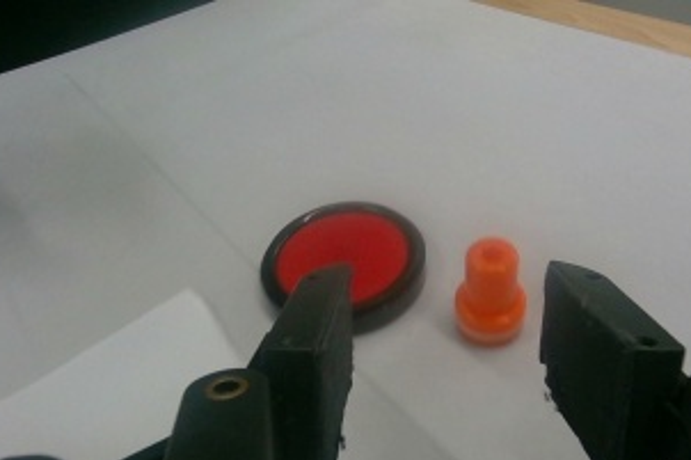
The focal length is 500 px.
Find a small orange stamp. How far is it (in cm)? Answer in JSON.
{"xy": [490, 289], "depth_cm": 17.4}
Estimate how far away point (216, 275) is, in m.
0.225
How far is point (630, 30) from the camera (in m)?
0.398
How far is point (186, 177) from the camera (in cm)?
28.2
